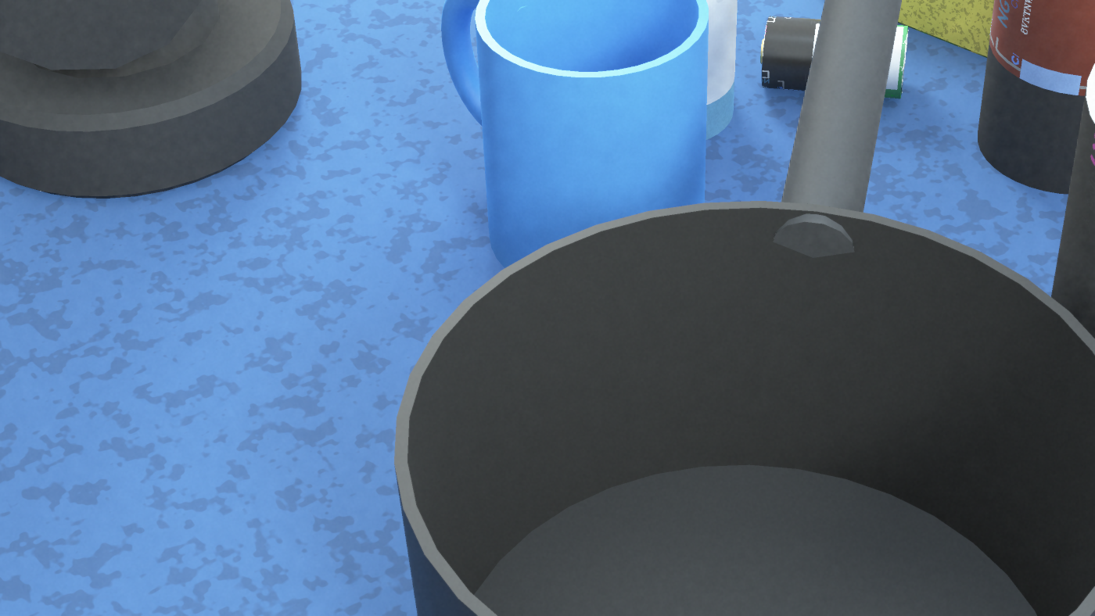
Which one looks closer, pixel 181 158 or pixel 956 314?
pixel 956 314

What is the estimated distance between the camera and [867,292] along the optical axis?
1.733 feet

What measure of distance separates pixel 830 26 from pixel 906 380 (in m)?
0.104

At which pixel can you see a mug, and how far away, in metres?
[581,121], 0.598 metres

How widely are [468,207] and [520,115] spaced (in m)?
0.082

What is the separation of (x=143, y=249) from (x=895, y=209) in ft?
0.826

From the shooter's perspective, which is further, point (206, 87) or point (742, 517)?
point (206, 87)

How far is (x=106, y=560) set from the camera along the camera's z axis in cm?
56.1

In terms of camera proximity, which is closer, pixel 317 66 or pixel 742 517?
pixel 742 517

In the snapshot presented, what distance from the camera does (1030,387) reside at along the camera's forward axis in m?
0.503

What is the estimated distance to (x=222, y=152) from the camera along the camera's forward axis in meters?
0.692

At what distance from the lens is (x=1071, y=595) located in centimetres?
50.3

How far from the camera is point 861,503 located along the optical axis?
56.3 centimetres

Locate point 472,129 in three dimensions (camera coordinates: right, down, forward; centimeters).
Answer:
(-2.7, -6.4, 71.6)

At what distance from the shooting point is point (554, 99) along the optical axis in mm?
595

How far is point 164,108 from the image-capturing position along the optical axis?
673mm

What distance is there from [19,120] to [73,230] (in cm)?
4.0

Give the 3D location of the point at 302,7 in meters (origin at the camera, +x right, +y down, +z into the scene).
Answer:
(-0.096, -0.117, 0.783)
